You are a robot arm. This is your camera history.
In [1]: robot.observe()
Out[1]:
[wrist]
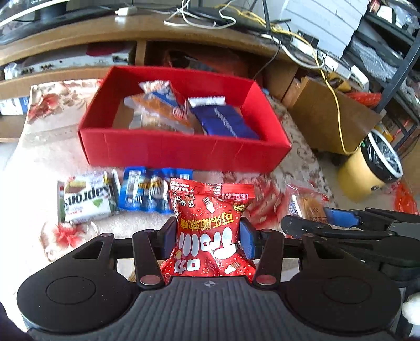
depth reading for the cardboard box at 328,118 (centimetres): 51.2
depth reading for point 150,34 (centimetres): 28.6
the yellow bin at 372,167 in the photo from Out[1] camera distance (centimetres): 58.1
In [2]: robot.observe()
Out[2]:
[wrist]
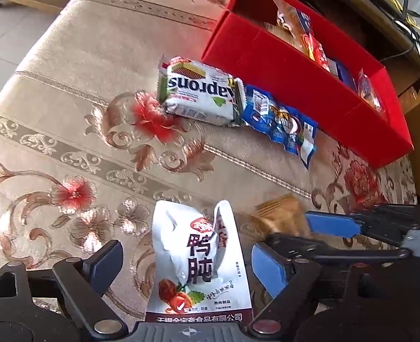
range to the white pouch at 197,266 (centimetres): 14.2
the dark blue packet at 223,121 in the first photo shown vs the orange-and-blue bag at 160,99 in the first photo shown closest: orange-and-blue bag
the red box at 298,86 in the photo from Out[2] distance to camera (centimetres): 26.4
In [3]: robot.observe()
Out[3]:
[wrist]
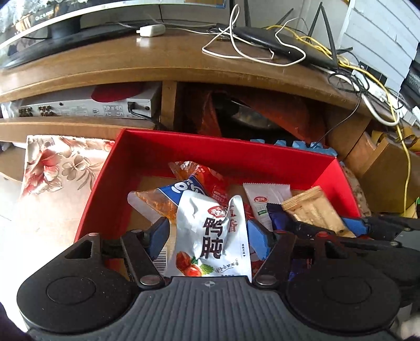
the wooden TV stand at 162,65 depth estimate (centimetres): 19.8
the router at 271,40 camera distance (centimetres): 30.5
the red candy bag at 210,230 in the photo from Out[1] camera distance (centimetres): 13.6
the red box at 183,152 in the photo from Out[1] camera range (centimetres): 24.2
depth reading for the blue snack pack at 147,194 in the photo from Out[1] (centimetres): 22.2
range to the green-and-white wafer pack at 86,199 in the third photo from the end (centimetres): 19.5
